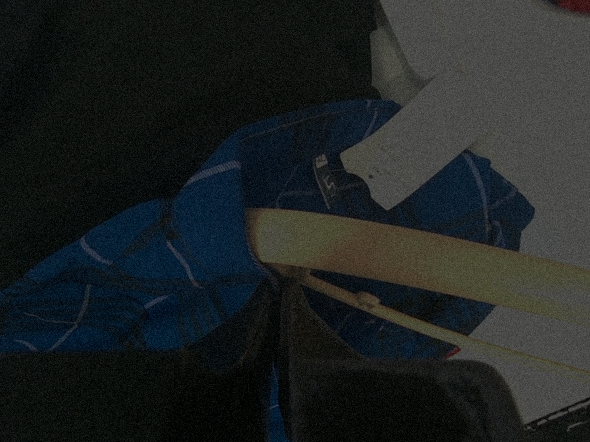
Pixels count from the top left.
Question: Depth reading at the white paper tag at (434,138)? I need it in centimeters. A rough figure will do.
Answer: 23 centimeters

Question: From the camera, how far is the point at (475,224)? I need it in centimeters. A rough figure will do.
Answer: 22 centimeters

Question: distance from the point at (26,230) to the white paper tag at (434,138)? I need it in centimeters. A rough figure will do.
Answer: 27 centimeters

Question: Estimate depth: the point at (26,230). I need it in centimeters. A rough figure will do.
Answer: 23 centimeters

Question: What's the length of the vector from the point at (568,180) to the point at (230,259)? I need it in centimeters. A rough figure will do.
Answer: 28 centimeters

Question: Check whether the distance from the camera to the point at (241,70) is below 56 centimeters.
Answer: Yep

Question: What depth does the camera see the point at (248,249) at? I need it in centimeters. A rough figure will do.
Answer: 13 centimeters

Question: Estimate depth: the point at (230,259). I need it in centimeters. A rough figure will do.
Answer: 14 centimeters

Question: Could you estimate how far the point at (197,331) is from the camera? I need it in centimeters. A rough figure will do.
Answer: 24 centimeters

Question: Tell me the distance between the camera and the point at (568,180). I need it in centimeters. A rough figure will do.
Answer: 28 centimeters

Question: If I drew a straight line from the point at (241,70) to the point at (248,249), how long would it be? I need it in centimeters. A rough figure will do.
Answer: 14 centimeters

